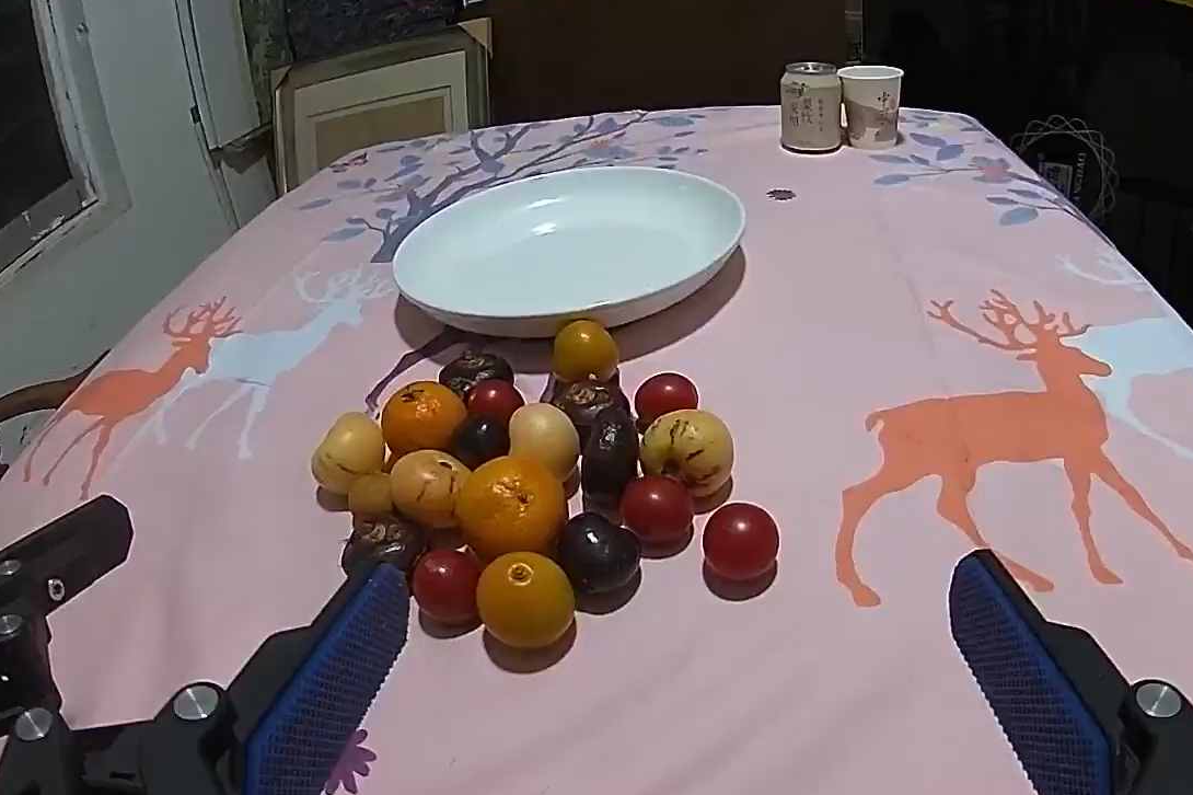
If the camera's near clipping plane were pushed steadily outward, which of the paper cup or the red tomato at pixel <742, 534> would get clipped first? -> the red tomato
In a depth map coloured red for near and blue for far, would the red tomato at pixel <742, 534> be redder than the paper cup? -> yes
